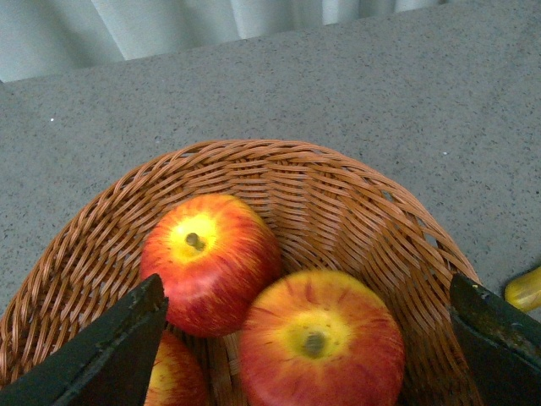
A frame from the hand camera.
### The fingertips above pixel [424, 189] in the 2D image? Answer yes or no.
No

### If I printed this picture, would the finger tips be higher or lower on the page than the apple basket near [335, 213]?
Lower

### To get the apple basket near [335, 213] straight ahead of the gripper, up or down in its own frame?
Down

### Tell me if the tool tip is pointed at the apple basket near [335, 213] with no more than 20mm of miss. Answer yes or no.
No

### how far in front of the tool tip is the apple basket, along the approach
97mm

